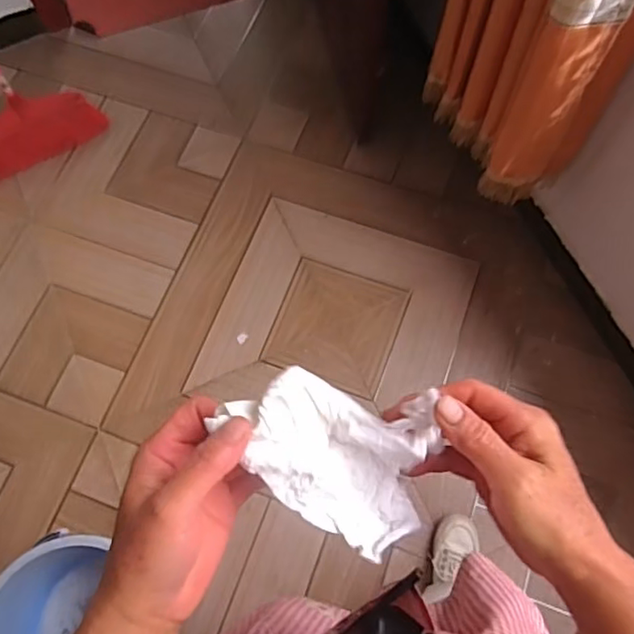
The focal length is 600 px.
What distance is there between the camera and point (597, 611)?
316 mm

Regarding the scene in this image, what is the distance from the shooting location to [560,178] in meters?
1.303

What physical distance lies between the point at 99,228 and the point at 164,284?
23.5 centimetres

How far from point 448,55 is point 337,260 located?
0.527 metres

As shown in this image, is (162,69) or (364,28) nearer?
(364,28)

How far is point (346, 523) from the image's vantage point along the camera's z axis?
1.154 ft

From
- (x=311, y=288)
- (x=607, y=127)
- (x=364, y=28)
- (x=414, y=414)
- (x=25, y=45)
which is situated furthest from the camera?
(x=25, y=45)

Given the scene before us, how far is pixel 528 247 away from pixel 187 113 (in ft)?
3.269

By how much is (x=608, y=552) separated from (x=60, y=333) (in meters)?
1.368

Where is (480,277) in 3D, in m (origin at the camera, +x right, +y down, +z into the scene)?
(0.404, -0.097, 1.474)

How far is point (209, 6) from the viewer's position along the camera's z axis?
1813 mm

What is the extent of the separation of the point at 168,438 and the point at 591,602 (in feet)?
0.808

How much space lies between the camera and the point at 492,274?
1472 millimetres

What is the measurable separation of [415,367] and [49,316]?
35.27 inches

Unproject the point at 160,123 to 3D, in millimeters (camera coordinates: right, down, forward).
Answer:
(-431, -534, 1646)

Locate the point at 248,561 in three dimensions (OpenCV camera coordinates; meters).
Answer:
(-0.144, 0.515, 1.258)

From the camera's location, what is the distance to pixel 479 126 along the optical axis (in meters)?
1.260

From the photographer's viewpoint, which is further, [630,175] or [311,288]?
[311,288]

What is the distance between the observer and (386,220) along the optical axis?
1536mm

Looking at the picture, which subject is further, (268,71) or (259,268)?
(268,71)

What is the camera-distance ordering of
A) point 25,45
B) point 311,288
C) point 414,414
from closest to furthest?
point 414,414 → point 311,288 → point 25,45

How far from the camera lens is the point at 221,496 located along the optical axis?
0.362 meters

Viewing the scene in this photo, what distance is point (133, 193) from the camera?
155.6cm
